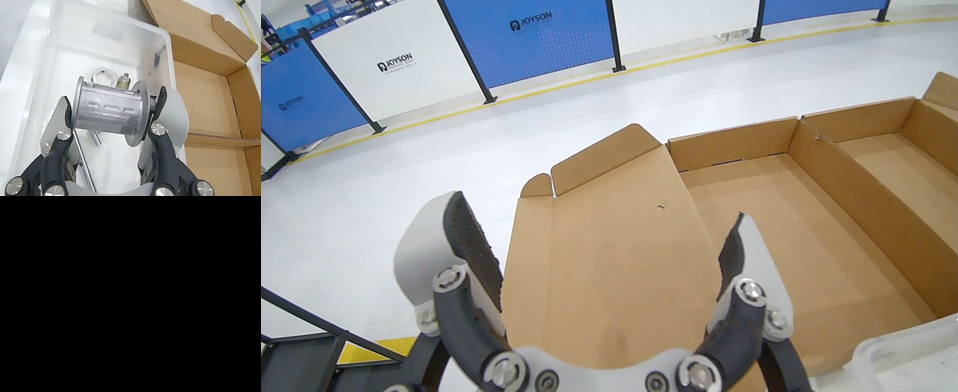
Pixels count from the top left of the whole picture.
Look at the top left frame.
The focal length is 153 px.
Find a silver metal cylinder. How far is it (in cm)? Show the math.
Pixel: (108, 112)
Endpoints: (72, 110), (149, 114)
Span in pixels = sqrt((149 - 72)^2 + (114 - 110)^2) = 77 px
True span ≈ 5.3 cm
Depth = focal length * true span / span in pixels = 153 * 5.3 / 77 = 10.5 cm
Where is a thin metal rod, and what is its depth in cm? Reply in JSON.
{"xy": [85, 162], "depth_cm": 22.6}
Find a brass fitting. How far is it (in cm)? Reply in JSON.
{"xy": [123, 81], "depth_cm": 28.8}
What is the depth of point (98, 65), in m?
0.306
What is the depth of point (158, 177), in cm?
6.8
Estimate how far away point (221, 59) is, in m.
0.401
